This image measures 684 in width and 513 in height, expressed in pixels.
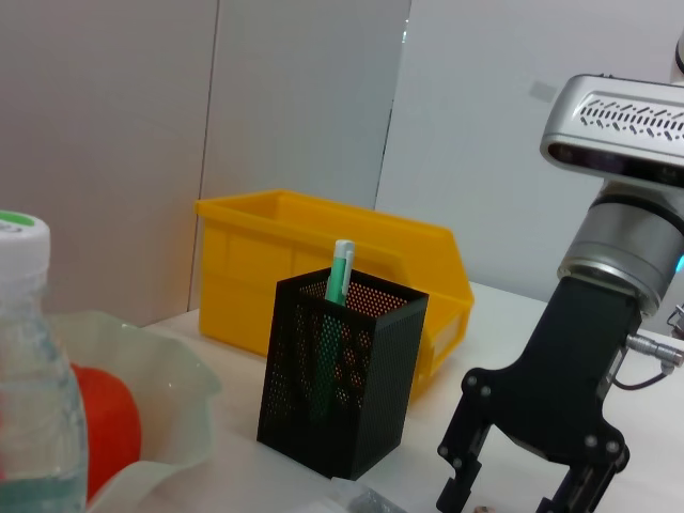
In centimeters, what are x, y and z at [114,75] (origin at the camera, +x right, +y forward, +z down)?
(-15.9, 47.6, -13.3)

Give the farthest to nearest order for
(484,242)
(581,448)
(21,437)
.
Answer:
(484,242)
(581,448)
(21,437)

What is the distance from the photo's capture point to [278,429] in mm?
413

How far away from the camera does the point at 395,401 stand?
0.421 metres

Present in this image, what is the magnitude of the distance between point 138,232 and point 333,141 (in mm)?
331

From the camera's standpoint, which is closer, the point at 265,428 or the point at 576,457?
the point at 576,457

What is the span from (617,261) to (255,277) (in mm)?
287

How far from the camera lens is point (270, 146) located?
0.679m

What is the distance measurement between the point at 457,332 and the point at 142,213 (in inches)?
11.36

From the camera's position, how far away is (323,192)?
0.810m

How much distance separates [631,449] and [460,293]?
0.605 feet

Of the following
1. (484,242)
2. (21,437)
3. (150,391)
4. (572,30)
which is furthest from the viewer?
(484,242)

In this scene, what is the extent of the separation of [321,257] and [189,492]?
20.0 cm

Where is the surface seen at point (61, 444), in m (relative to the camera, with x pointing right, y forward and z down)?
(-0.084, 0.201, 0.057)

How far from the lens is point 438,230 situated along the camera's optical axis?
590 mm

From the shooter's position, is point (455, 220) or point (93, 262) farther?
point (455, 220)

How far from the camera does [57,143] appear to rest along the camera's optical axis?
448 millimetres

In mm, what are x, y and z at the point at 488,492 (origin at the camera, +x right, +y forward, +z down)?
(97, 412, 147)

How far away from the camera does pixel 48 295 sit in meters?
0.476

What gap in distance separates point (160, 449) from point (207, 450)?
5.2 cm

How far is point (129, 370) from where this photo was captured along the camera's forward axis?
41.8 centimetres

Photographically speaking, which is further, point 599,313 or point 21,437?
point 599,313

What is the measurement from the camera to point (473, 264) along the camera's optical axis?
0.921m
